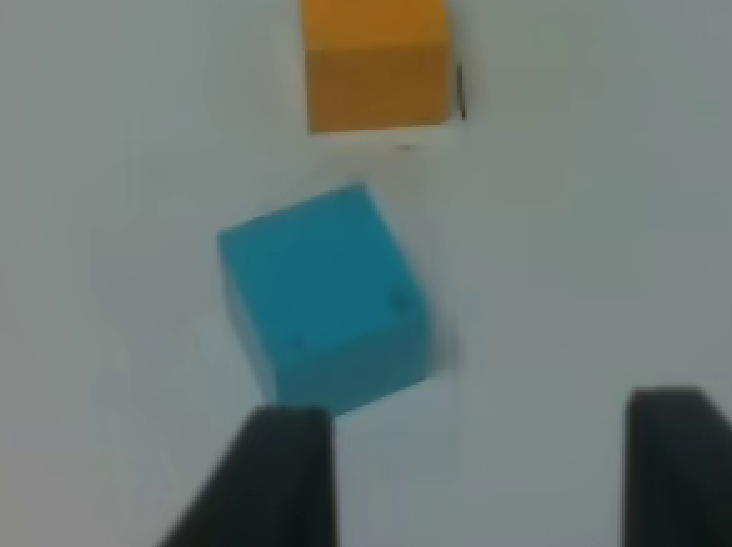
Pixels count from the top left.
To grasp the sky-blue cube @ <328, 303>, the gripper must open about 4 centimetres.
Along the camera's viewing axis, the sky-blue cube @ <328, 303> is 37 centimetres out.
